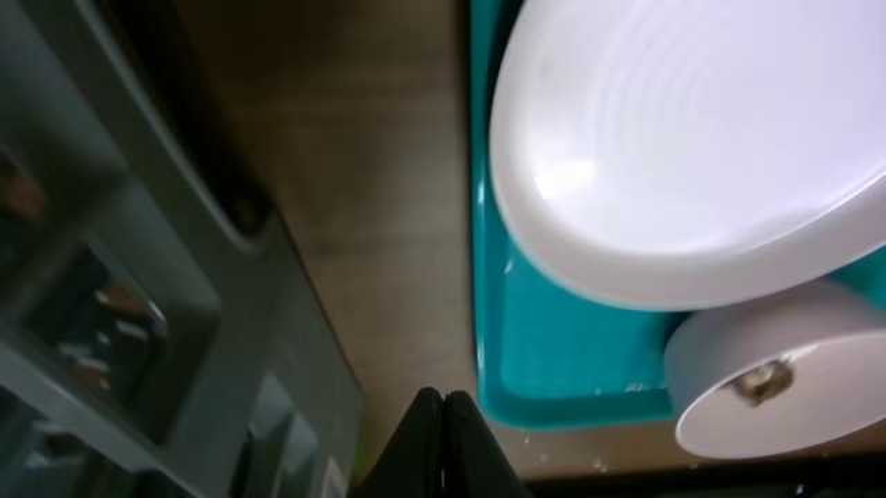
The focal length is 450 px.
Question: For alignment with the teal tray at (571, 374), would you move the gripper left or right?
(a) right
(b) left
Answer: (a)

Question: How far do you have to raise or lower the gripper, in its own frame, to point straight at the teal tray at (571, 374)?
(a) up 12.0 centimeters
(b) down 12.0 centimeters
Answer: (b)

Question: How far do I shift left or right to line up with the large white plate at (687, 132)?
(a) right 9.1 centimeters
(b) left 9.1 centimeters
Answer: (a)

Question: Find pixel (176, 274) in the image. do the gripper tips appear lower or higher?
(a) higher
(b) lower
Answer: (b)

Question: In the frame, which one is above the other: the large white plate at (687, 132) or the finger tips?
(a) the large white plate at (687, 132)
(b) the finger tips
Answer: (a)

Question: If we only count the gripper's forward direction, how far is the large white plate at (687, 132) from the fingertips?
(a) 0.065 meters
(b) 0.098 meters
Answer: (b)

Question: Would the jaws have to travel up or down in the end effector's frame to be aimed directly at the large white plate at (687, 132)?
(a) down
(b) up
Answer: (b)

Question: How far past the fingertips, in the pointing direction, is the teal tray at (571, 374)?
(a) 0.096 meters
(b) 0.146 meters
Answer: (b)

